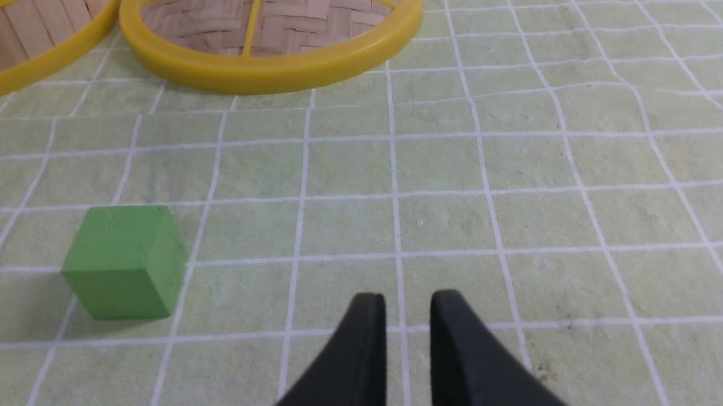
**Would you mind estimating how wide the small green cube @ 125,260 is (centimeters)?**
around 5.0 centimeters

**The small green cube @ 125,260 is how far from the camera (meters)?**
around 0.231 meters

